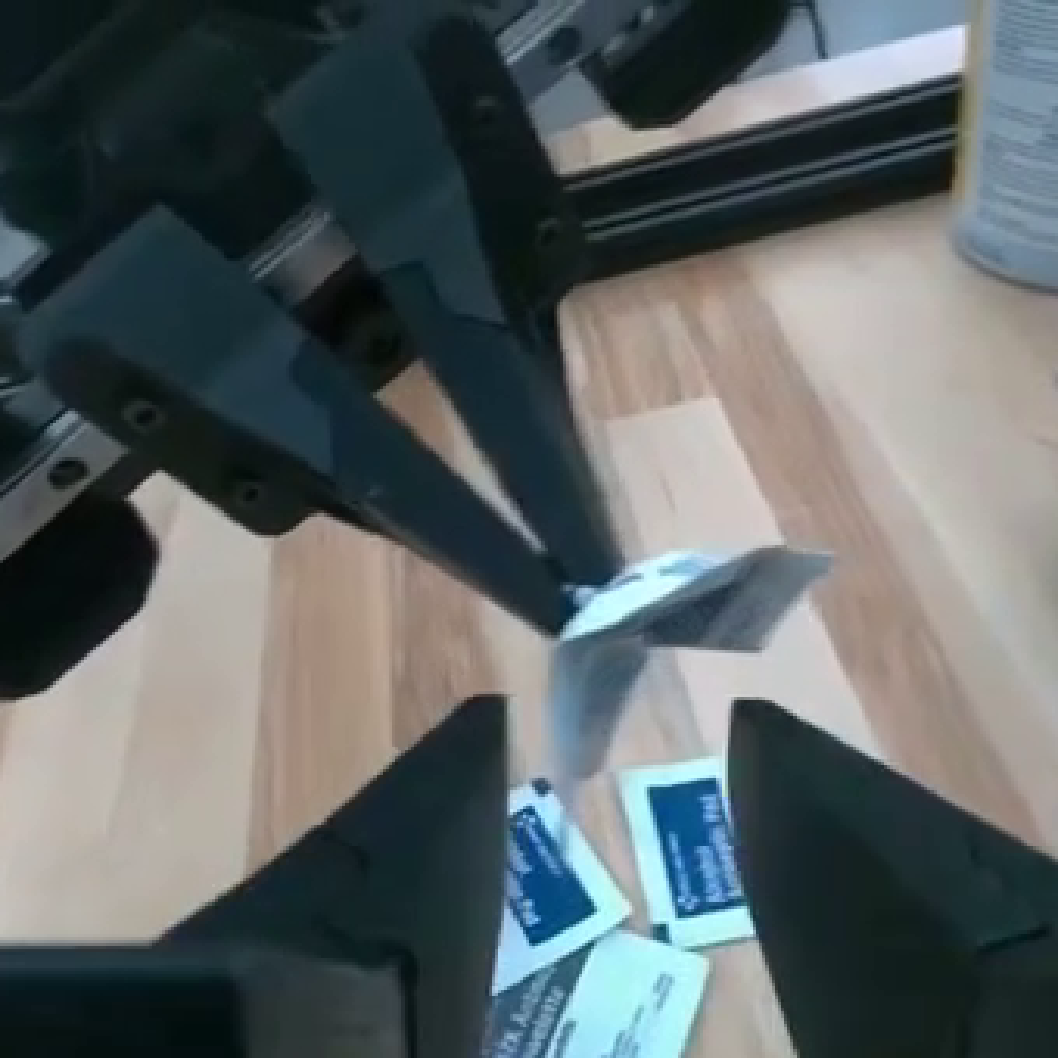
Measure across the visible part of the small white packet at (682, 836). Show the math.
Real size ≈ 4.6 cm
Endpoints: (670, 768), (702, 943)
Size in the image = √((702 − 670)² + (943 − 768)²) = 178 px
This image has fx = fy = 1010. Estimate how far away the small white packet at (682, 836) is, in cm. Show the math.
Depth = focal length × real size ÷ size in the image = 1010 × 4.6 ÷ 178 = 26.1 cm
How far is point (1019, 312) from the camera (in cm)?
38.1
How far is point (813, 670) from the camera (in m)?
0.287
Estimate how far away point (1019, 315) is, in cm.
38.1
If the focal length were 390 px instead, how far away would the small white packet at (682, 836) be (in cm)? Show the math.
Depth = focal length × real size ÷ size in the image = 390 × 4.6 ÷ 178 = 10.1 cm
